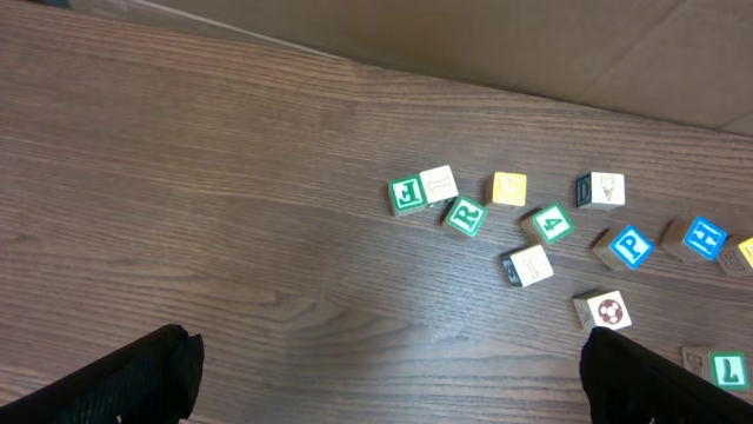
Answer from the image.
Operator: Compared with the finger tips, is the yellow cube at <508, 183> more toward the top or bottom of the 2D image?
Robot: top
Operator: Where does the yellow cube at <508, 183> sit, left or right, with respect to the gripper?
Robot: right
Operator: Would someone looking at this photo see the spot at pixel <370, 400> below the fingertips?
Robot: yes
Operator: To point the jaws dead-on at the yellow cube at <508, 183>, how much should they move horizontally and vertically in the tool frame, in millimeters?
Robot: right by 123 mm, then down by 60 mm
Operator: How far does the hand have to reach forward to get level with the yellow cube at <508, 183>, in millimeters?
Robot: 262 mm
